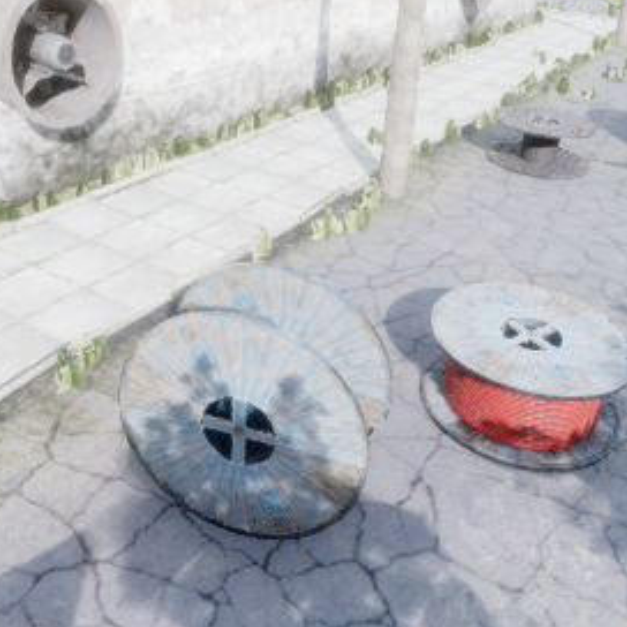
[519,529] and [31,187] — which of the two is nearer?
[519,529]

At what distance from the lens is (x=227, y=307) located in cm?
648

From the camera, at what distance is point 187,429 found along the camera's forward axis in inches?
242

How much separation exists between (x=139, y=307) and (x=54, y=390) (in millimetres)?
1575

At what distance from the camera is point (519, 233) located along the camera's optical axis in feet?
39.2

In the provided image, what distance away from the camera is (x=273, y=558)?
635 centimetres

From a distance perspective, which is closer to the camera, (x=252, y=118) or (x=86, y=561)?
(x=86, y=561)

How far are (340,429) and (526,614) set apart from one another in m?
2.06

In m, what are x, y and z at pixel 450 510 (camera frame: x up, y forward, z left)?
(-1.68, 6.90, -1.21)

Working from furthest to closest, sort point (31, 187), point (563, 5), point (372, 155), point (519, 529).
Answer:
1. point (563, 5)
2. point (372, 155)
3. point (31, 187)
4. point (519, 529)

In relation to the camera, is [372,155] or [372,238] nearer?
[372,238]

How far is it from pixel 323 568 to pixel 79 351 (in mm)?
3794

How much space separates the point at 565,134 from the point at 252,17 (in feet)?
22.5

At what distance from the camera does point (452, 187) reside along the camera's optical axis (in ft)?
44.3

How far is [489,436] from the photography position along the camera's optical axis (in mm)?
7640

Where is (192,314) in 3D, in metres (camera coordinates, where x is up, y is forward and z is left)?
(0.03, 5.55, 0.90)

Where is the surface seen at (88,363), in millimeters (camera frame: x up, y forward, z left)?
(-482, 8282, 2462)

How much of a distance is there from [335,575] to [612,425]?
3489 mm

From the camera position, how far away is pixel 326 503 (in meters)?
6.08

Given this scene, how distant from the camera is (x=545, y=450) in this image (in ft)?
24.8

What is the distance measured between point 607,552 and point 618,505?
0.60 m

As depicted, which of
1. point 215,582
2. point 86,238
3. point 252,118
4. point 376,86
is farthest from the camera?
point 376,86

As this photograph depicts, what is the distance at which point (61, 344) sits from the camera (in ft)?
28.2
